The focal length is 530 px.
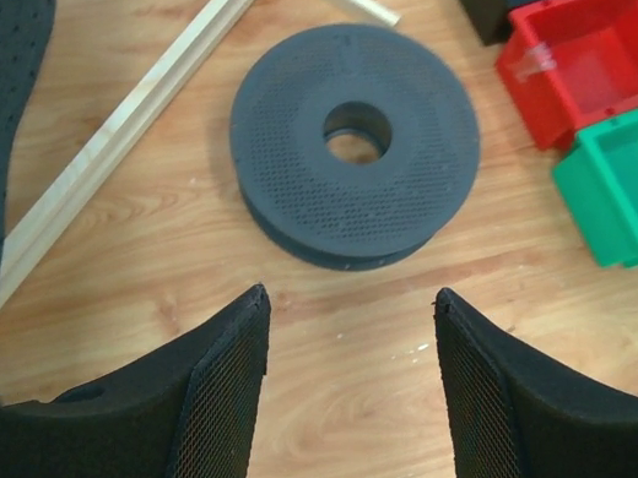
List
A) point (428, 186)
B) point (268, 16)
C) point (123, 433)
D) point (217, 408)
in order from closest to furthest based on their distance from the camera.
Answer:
point (123, 433)
point (217, 408)
point (428, 186)
point (268, 16)

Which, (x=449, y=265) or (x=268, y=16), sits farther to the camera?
(x=268, y=16)

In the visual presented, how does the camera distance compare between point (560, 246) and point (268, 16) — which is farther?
point (268, 16)

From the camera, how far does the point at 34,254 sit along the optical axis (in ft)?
1.416

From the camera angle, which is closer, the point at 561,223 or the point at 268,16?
the point at 561,223

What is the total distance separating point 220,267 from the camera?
453 mm

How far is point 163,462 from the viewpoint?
7.0 centimetres

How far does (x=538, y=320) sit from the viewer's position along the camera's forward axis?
17.92 inches

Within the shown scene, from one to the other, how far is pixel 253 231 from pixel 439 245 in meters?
0.164

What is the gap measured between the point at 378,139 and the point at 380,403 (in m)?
0.221

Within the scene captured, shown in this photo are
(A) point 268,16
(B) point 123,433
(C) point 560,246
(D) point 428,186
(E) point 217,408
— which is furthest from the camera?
(A) point 268,16

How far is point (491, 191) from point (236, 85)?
0.257 m

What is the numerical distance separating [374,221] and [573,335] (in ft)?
0.700

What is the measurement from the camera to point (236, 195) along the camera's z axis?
18.47 inches

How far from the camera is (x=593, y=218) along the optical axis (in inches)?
17.74

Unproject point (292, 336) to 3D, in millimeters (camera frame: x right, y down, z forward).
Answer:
(-21, 80, 442)

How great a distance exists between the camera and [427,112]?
0.424m

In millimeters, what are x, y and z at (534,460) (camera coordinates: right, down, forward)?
(27, 28, 65)

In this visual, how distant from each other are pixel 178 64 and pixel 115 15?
0.102 metres

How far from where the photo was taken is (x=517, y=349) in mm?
96

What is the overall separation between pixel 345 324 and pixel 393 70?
0.706 feet

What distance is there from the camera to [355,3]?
1.635ft

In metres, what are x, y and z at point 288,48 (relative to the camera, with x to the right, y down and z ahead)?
(-0.024, -0.156, 0.431)
